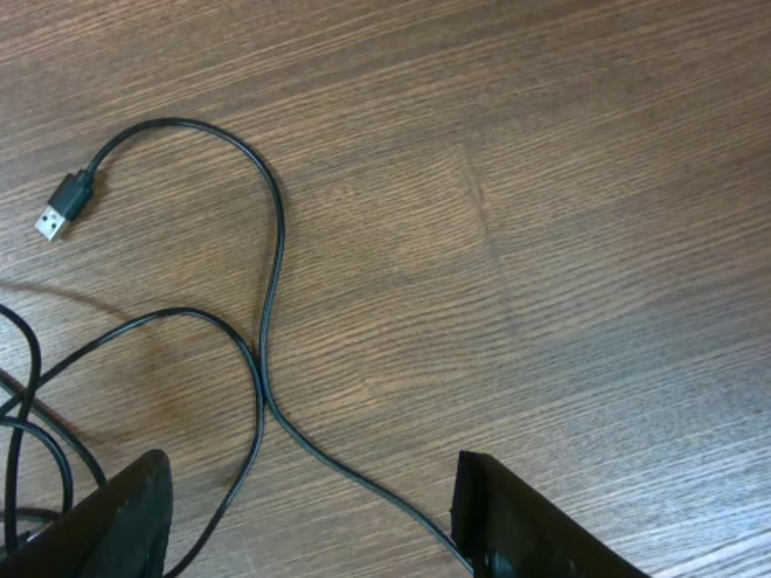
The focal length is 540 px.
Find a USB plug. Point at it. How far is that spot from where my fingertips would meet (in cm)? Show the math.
Where the fingertips would meet: pixel (320, 478), depth ≈ 9.5 cm
USB plug: pixel (71, 197), depth ≈ 23.6 cm
Ahead = object depth − fingertip depth = 23.6 − 9.5 = 14.1 cm
Right of the fingertips ≈ -11.0 cm
Down from the fingertips ≈ -7.2 cm
Straight-line distance = √(ahead² + right² + down²) = √(14.1² + (-11.0)² + (-7.2)²) = 19.3 cm
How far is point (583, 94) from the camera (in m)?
0.250
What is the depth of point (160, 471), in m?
0.088
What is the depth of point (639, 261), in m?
0.249
